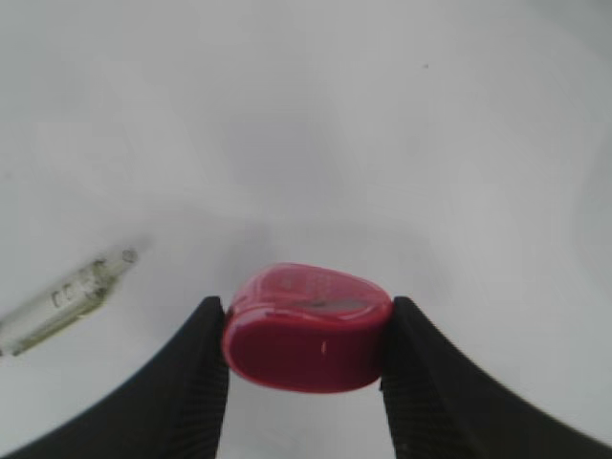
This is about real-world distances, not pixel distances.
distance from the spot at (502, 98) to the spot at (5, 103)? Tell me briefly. About 18.3 cm, straight-line.
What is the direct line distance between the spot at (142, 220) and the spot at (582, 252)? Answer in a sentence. It comes to 17.6 cm.
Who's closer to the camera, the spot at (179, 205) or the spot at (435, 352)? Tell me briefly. Going with the spot at (435, 352).
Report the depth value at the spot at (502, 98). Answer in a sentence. I'd estimate 18.0 cm.
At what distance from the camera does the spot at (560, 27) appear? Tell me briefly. Somewhere near 17.6 cm.
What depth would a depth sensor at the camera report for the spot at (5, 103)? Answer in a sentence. I'd estimate 16.9 cm.
